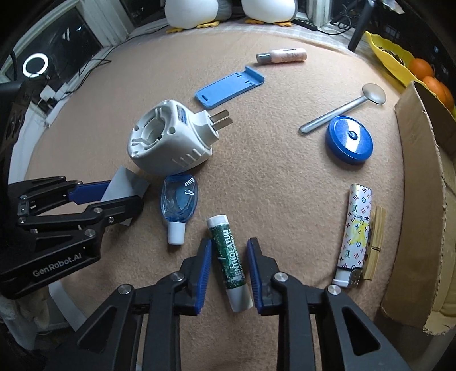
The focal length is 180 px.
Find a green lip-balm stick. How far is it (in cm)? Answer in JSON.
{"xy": [229, 254], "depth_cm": 11.4}
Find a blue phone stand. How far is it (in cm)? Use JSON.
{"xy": [229, 87], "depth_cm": 17.1}
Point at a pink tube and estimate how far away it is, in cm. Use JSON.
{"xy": [282, 55], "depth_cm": 16.6}
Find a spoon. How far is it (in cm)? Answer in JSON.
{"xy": [342, 110], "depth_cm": 14.3}
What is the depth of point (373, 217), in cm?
11.4
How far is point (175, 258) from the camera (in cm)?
13.2
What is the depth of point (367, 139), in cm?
12.0
